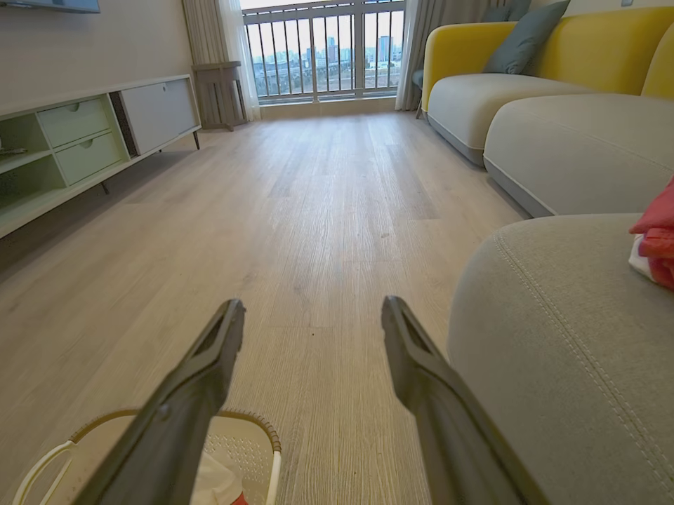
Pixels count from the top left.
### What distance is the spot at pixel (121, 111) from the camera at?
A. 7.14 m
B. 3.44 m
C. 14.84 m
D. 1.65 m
D

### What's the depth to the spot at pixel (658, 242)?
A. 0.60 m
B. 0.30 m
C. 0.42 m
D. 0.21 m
B

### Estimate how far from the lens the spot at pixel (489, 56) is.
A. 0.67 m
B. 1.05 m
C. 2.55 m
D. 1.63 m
C

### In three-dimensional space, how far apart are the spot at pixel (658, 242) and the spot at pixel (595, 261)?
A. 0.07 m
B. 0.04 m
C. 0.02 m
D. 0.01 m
A

